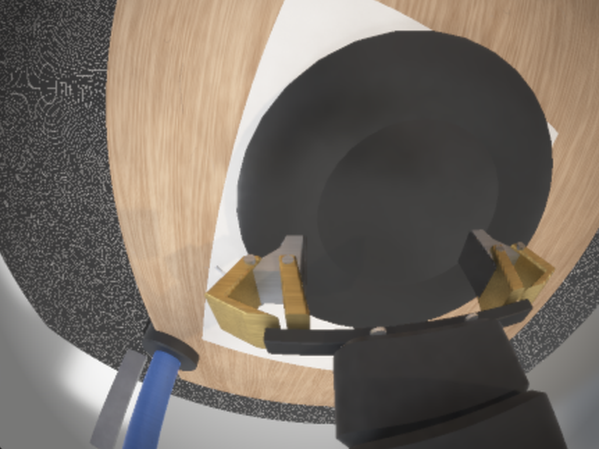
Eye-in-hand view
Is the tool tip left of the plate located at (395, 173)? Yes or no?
Yes
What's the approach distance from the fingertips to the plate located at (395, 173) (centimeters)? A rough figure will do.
Around 5 centimeters
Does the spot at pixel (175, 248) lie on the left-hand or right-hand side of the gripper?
Left
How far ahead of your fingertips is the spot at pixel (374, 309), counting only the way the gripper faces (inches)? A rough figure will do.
Around 2 inches
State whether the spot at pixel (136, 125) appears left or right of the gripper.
Left
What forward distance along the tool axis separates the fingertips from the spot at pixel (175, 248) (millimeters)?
Around 59 millimeters
